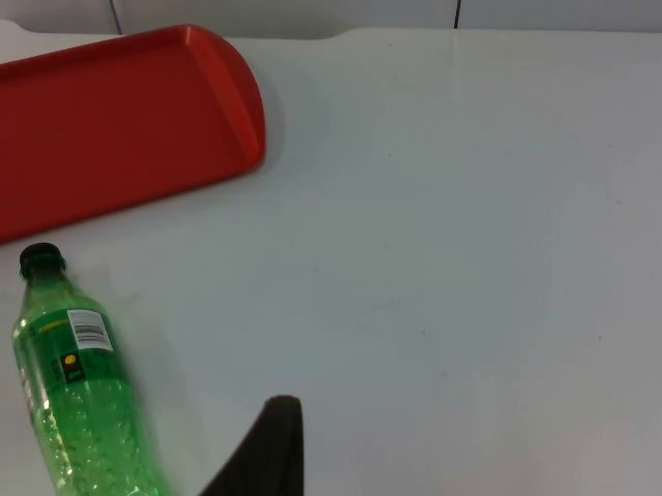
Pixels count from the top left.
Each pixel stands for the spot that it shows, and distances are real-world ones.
Q1. how far apart pixel (94, 448) and pixel (383, 274)
A1. Looks like 245 millimeters.

Q2. Camera-wise, pixel (94, 448) or pixel (383, 274), which is closer?
A2. That's pixel (94, 448).

Q3. Tell me the distance from the viewpoint to pixel (592, 355).
A3. It's 451 millimeters away.

Q4. Depth check: is pixel (120, 466) in front of pixel (68, 116) from the camera's point of view?
A4. yep

